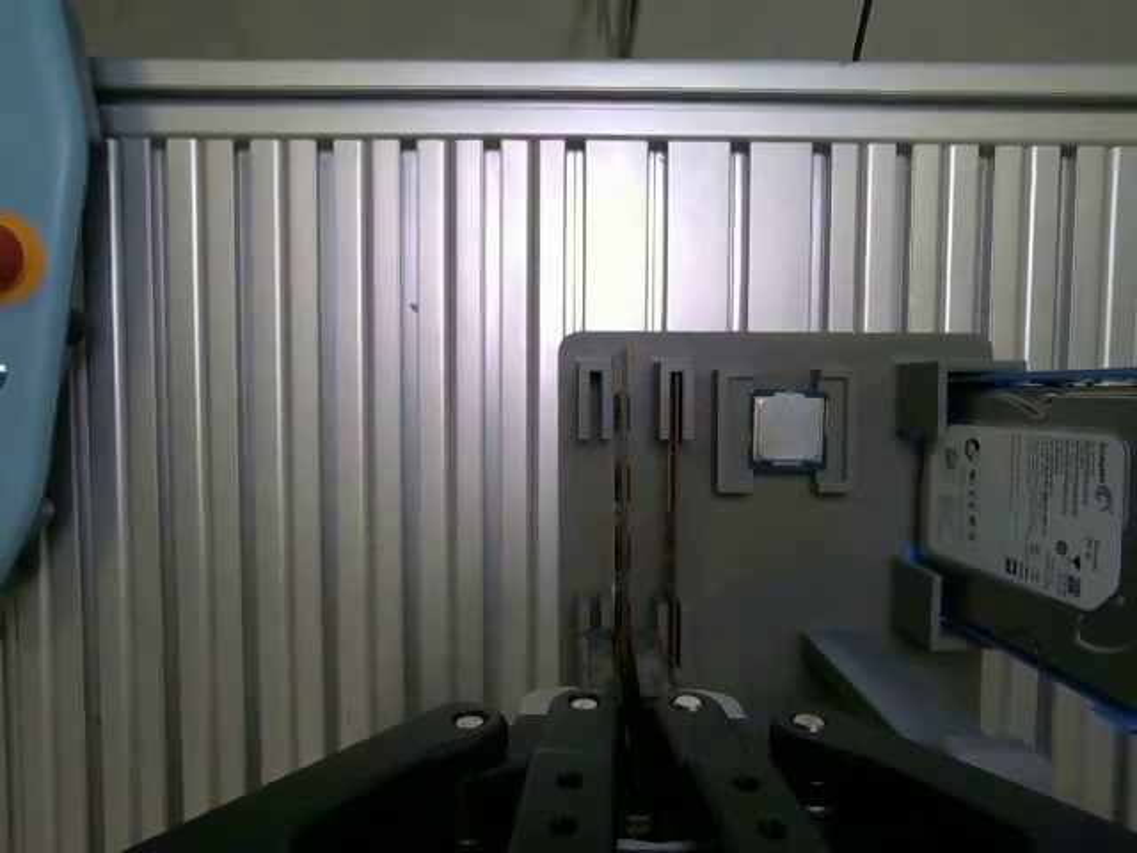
[request] Would the square silver CPU chip go between two walls 3 in apart? (yes/no)
[reply] yes
